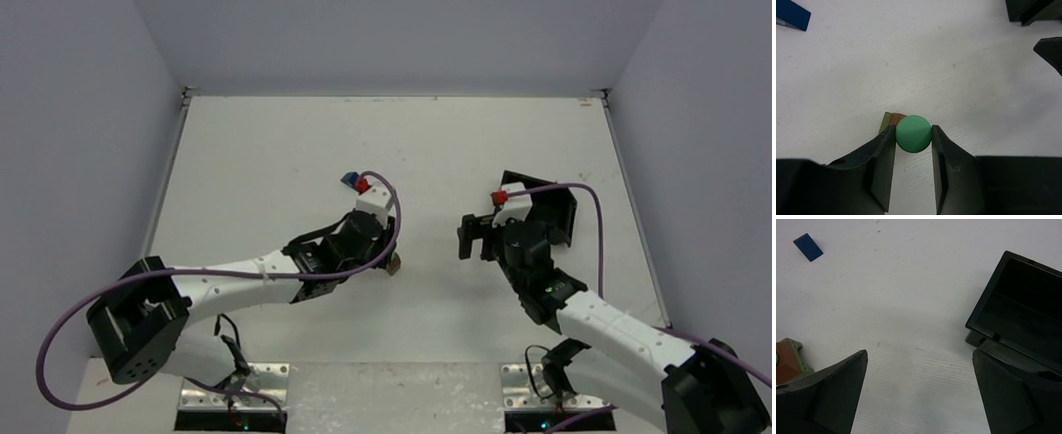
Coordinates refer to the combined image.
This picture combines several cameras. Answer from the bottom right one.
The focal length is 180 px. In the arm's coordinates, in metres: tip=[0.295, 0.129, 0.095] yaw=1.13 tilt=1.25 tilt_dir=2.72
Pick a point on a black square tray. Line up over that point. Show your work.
Black square tray: pixel (985, 299)
Going straight down, the gripper lands at: (925, 369)
Gap right in the picture ~ 0.071 m
Gap up in the picture ~ 0.065 m
Picture right, in the arm's axes = (cos(yaw), sin(yaw)) = (cos(1.13), sin(1.13)) = (0.427, 0.904)
Picture up, in the arm's axes = (-sin(yaw), cos(yaw)) = (-0.904, 0.427)
Move = gap right * picture right + gap up * picture up = 0.071 * (0.427, 0.904) + 0.065 * (-0.904, 0.427) = (-0.028, 0.092) m
Target = tip + move = (0.295, 0.129) + (-0.028, 0.092) = (0.267, 0.221) m
Length of the move = sqrt((-0.028)**2 + 0.092**2) = 0.096 m
Lined up before moving (within 0.02 m)? 0.096 >= 0.02, so no
